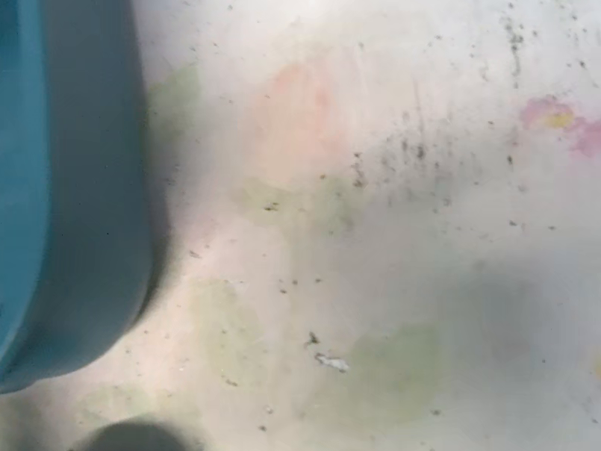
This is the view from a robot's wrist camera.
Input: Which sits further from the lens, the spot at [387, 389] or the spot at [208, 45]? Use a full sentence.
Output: Of the two, the spot at [208, 45] and the spot at [387, 389], the farther is the spot at [208, 45].
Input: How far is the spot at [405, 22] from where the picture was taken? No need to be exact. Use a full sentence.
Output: The estimated depth of the spot at [405, 22] from the camera is 18 centimeters.
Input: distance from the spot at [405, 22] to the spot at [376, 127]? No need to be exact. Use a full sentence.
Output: As the crow flies, the spot at [405, 22] to the spot at [376, 127] is 4 centimeters.
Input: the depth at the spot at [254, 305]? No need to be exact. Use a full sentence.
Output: The distance from the camera to the spot at [254, 305] comes out to 19 centimeters.
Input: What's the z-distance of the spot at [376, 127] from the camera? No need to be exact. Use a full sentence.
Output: The distance from the camera to the spot at [376, 127] comes out to 18 centimeters.
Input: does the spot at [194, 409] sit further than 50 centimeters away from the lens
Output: no
